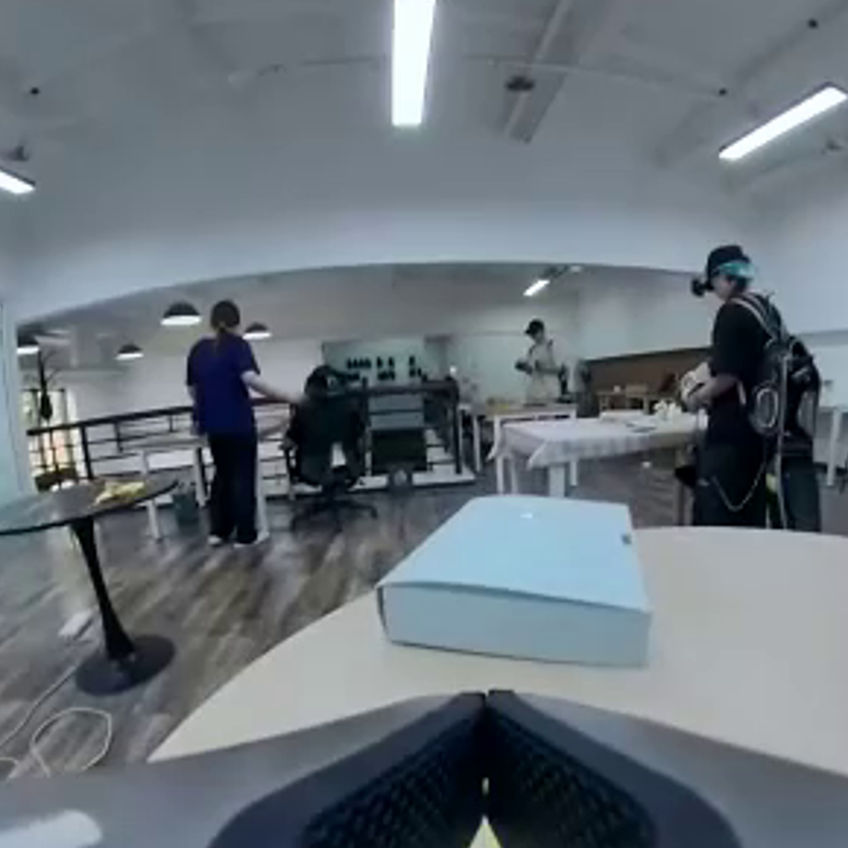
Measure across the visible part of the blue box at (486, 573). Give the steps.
Real span ≈ 23.2 cm
Opposite edges: (397, 566), (645, 587)
Apparent span = √((645 − 397)² + (587 − 566)²) = 249 px
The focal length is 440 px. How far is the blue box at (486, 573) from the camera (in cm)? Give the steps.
Distance = focal length × real span / apparent span = 440 × 23.2 / 249 = 41.0 cm
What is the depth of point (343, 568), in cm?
250.1
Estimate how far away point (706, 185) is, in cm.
421.9
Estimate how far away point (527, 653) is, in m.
0.368
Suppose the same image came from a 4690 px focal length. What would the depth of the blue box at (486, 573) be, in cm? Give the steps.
Distance = focal length × real span / apparent span = 4690 × 23.2 / 249 = 437.0 cm
